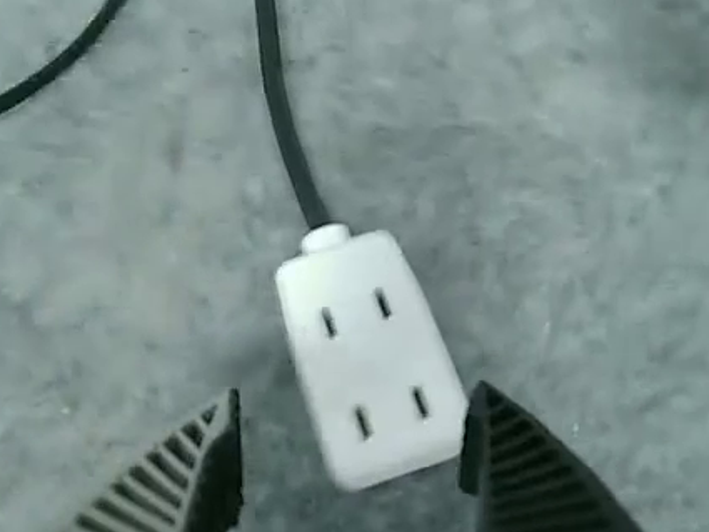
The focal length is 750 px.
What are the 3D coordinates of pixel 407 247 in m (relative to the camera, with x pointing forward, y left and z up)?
(0.184, -0.013, 0.004)

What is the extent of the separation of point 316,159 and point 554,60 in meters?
0.068

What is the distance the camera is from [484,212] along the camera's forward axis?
0.610 feet

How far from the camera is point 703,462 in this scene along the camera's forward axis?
0.526 ft

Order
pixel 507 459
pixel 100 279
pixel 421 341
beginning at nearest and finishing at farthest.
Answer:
1. pixel 507 459
2. pixel 421 341
3. pixel 100 279

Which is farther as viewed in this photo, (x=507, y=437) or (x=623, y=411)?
(x=623, y=411)

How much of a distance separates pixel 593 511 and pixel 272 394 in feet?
0.298

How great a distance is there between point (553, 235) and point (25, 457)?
0.439ft

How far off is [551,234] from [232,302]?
7.8 centimetres

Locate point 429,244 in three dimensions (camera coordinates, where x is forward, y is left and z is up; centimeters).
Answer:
(18.4, -1.8, 0.5)

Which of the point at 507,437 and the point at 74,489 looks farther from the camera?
the point at 74,489

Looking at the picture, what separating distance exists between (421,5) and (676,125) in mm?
75

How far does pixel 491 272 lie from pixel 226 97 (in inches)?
3.41

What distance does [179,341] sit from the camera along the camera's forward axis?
178mm

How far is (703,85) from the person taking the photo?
0.195m

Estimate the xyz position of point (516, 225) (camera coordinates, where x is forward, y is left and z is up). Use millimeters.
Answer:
(184, -39, 10)

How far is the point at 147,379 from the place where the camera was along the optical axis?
17.5 centimetres

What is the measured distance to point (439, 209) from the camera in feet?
0.614

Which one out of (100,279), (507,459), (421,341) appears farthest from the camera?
(100,279)

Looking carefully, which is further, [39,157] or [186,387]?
[39,157]

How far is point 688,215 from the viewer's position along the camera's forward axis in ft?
0.596

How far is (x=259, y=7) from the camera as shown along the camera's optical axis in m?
0.215

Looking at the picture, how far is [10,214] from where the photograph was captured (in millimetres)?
196
